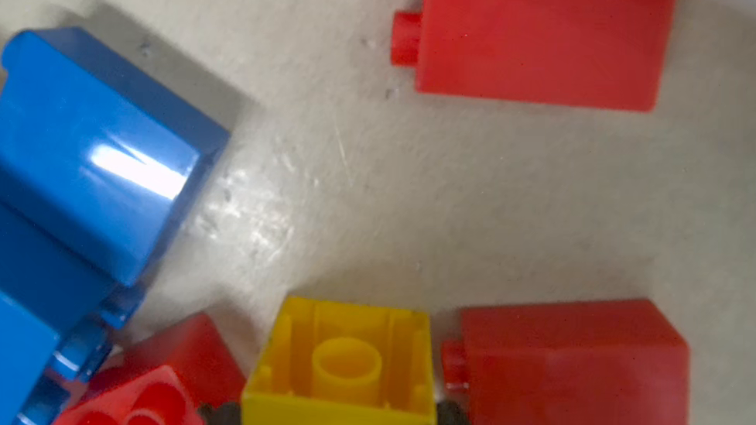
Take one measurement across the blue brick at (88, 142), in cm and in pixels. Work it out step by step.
Actual span ≈ 3.5 cm
Edges: (35, 221), (139, 70)
Apparent span = sqrt((139 - 35)^2 + (221 - 70)^2) = 183 px
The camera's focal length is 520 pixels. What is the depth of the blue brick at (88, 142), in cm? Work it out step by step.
Depth = focal length * actual span / apparent span = 520 * 3.5 / 183 = 9.9 cm
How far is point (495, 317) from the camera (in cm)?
10.8
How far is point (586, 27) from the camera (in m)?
0.087
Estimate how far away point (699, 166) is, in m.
0.102
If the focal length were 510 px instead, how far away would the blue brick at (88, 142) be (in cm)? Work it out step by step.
Depth = focal length * actual span / apparent span = 510 * 3.5 / 183 = 9.8 cm
